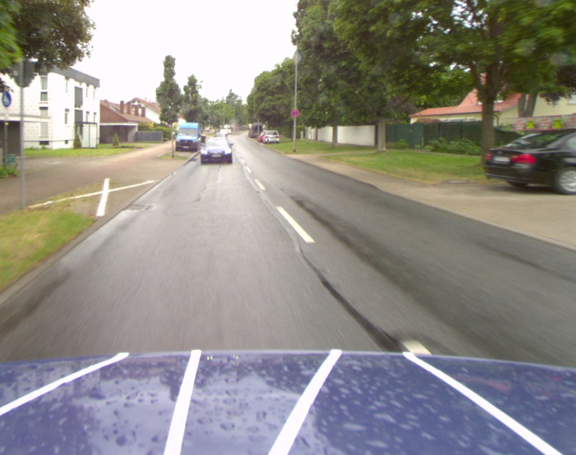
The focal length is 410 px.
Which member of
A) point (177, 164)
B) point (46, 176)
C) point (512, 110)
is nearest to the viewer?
point (46, 176)

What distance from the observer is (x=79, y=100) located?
34.1 m

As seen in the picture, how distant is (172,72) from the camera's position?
25.2m

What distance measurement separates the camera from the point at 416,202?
436 inches

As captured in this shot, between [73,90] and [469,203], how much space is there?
3332cm

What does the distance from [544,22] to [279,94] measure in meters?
49.5

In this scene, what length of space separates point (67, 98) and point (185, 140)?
1088 centimetres

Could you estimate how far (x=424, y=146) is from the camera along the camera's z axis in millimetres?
30356

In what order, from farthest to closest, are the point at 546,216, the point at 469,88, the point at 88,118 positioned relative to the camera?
the point at 88,118, the point at 469,88, the point at 546,216

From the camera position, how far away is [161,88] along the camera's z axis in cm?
2502

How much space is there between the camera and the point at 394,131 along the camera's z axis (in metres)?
34.5

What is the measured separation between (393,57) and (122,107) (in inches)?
1992

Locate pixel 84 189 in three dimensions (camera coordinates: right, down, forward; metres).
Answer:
(-6.19, -1.04, 11.61)

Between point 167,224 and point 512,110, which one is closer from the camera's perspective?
point 167,224

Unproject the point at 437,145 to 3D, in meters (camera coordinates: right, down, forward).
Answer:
(8.64, -5.17, 27.15)

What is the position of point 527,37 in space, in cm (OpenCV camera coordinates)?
(564, -466, 1081)

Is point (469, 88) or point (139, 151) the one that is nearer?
point (469, 88)

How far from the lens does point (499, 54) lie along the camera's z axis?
12.1 metres

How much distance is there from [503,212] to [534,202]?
1505 millimetres

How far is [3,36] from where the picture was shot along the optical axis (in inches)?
176

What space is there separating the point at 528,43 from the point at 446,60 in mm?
1800

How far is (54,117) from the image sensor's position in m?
28.9

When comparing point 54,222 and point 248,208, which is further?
point 248,208
